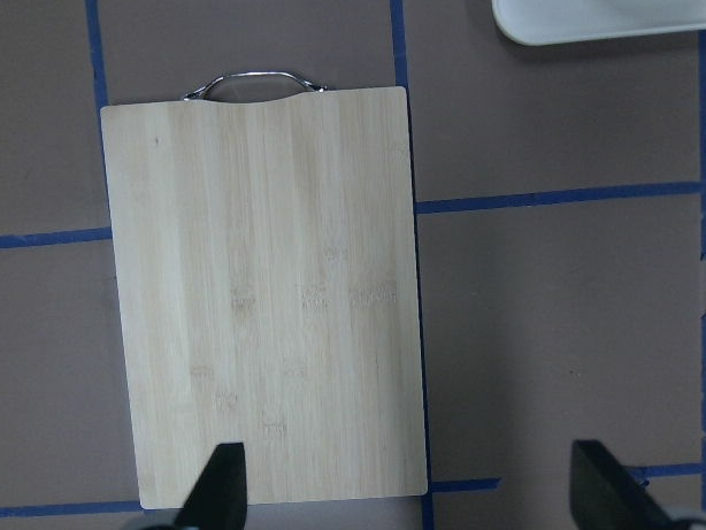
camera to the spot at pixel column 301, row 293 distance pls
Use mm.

Somewhere near 433 millimeters.

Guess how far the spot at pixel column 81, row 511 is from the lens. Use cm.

About 46.7 centimeters.

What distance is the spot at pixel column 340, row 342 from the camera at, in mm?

That's 436 millimeters.

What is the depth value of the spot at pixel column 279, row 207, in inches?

16.8 inches.

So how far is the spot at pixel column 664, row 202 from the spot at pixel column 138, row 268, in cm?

The distance is about 42.7 centimeters.

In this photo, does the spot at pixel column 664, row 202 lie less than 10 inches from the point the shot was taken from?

No.

